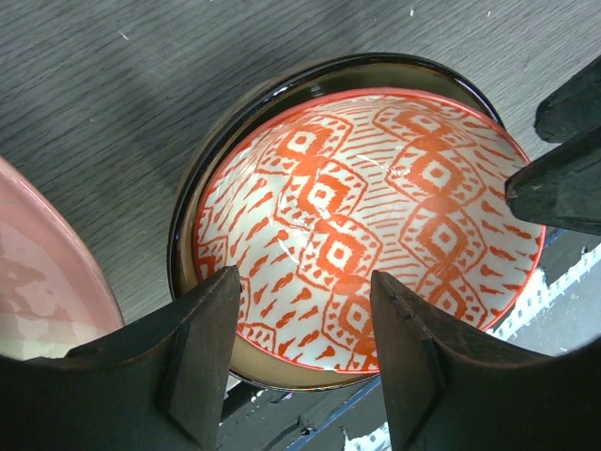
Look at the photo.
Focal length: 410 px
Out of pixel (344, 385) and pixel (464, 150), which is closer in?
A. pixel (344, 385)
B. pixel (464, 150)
B
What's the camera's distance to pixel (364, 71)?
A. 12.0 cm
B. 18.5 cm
A
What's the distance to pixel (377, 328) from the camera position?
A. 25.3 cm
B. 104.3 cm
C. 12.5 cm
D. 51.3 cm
C
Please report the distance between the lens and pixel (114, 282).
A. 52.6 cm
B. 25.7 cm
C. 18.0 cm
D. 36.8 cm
C
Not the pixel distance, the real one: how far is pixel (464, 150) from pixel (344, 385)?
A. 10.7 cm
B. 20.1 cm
A
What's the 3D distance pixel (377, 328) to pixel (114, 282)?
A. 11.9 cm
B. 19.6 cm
A
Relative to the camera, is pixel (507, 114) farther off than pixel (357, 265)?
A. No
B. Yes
B
